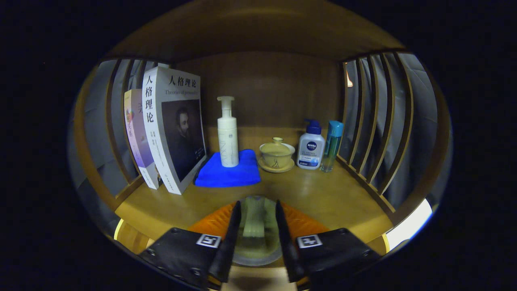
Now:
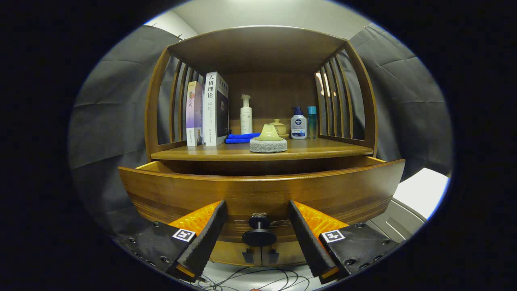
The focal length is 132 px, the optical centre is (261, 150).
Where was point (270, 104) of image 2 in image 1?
[268, 105]
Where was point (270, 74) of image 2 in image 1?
[271, 54]
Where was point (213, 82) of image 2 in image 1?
[152, 90]
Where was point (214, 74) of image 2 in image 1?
[153, 73]
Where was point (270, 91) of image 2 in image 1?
[270, 82]
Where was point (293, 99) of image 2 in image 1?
[307, 98]
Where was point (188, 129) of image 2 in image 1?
[140, 168]
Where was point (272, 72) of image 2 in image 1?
[275, 53]
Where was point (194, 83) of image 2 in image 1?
[129, 94]
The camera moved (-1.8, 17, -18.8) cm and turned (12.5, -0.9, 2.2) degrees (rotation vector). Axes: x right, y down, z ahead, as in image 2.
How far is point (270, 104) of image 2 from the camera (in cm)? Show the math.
Match in image 1: (268, 105)
Lens distortion: too large to triangulate
Depth ≈ 55.6 cm
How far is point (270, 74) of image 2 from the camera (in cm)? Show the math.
Match in image 1: (271, 54)
Lens distortion: too large to triangulate
Depth ≈ 52.6 cm
